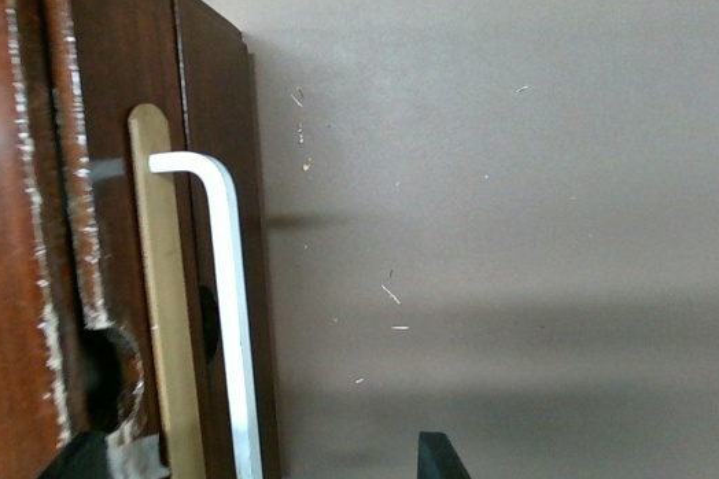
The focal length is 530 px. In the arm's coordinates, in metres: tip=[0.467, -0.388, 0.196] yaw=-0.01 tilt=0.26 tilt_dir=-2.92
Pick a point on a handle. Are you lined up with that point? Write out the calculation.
Handle: pixel (235, 363)
Going straight down, the gripper lands at: (356, 294)
Error right in the picture ≈ -0.025 m
Error up in the picture ≈ 0.009 m, ignoring height (the point only appears below the landing spot because of the viewpoint)
Picture right, in the arm's axes = (cos(yaw), sin(yaw)) = (cos(-0.01), sin(-0.01)) = (1.000, -0.010)
Picture up, in the arm's axes = (-sin(yaw), cos(yaw)) = (0.010, 1.000)
Move = error right × picture right + error up × picture up = -0.025 × (1.000, -0.010) + 0.009 × (0.010, 1.000) = (-0.025, 0.009) m
Goal = tip + move = (0.467, -0.388) + (-0.025, 0.009) = (0.442, -0.379) m
Length of the move = √((-0.025)² + 0.009²) = 0.027 m
Lined up (within 0.02 m)? 0.027 ≥ 0.02, so no
